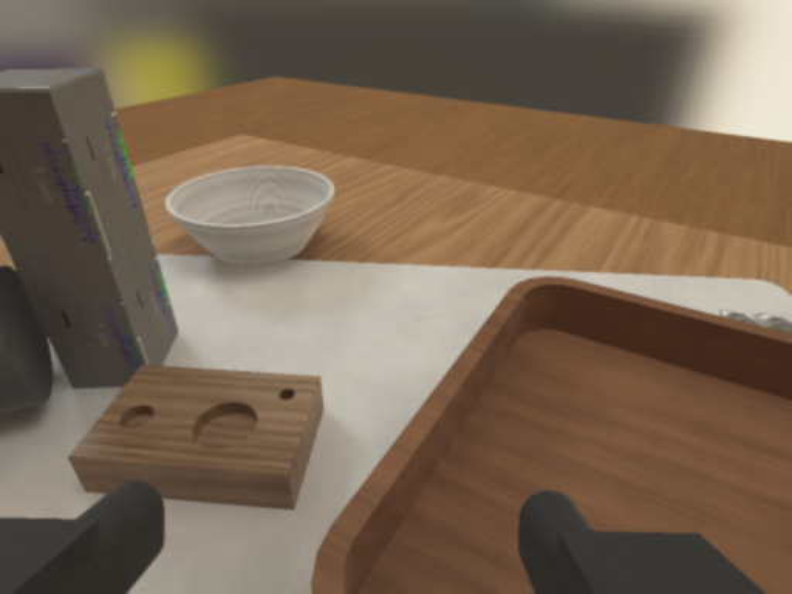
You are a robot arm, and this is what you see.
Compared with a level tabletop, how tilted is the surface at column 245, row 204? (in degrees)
57 degrees

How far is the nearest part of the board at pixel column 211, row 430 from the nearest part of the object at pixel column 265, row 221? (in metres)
0.083m

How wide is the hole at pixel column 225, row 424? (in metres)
0.019m

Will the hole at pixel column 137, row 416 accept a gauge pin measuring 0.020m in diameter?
Nope

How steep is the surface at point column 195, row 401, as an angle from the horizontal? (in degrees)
0 degrees

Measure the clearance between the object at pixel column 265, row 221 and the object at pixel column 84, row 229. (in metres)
0.043m

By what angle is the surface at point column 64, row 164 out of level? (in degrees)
90 degrees

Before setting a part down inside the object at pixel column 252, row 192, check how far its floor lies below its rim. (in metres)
0.025m

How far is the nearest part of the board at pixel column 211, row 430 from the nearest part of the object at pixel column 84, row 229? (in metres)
0.006m

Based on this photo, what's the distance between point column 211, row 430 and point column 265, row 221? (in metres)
0.115m

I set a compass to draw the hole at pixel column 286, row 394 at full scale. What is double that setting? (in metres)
0.005m

